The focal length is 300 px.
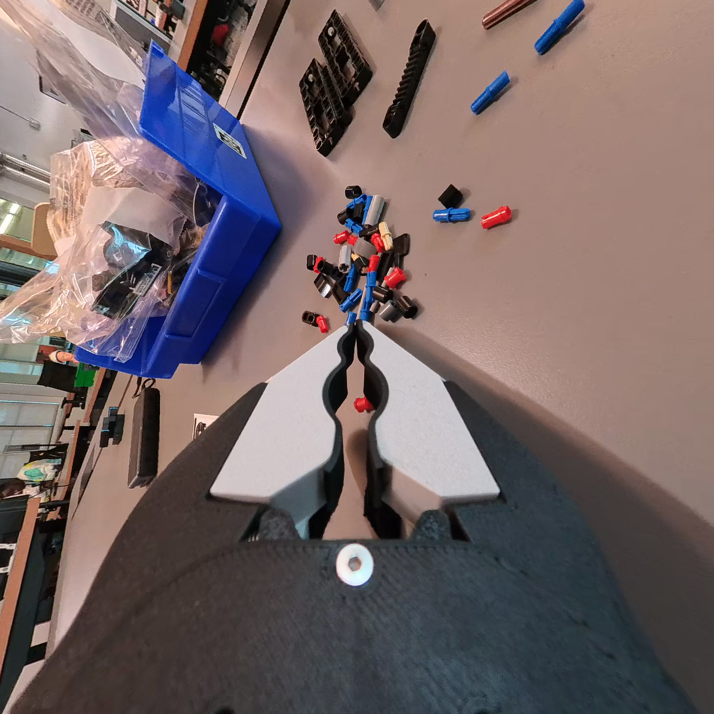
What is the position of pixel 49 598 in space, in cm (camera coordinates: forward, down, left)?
(108.8, 87.6, 111.6)

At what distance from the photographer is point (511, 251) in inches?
4.42

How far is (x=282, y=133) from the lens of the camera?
289 mm

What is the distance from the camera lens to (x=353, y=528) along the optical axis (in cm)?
14.2

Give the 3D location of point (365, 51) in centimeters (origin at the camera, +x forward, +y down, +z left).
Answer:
(20.9, -21.3, -0.6)

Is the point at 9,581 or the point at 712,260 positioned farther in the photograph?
the point at 9,581

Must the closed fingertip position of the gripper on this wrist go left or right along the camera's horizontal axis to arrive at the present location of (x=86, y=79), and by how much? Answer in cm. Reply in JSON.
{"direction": "left", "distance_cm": 16.1}

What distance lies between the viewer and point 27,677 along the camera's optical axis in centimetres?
145.8

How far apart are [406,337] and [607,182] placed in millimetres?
85

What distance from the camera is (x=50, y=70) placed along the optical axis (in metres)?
0.15

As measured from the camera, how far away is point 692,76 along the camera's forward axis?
0.276 ft

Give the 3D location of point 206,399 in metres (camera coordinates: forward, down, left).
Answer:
(0.306, 0.043, 0.153)

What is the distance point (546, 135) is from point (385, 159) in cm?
8.9

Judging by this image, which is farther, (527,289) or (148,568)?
(527,289)

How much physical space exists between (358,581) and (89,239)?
1.054 ft

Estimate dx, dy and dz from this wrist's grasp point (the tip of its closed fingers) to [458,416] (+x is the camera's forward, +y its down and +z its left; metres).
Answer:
(-0.069, 0.032, -0.028)

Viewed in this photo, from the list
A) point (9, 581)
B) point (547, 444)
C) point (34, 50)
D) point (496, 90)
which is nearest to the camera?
point (547, 444)

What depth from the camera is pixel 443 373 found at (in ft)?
0.40

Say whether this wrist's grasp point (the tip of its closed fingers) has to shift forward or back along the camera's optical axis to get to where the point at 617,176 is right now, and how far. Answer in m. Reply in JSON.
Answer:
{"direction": "back", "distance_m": 0.059}

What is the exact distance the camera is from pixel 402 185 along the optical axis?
0.523 feet

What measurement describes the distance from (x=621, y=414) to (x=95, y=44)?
1.206 feet

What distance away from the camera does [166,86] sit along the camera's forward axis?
0.25 m

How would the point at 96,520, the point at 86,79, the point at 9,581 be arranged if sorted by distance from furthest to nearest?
1. the point at 9,581
2. the point at 96,520
3. the point at 86,79

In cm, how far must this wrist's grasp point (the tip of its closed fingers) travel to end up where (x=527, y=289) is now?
7.6

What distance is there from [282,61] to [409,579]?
0.46m

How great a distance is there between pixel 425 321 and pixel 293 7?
1.416 feet

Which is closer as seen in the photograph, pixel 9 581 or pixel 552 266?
pixel 552 266
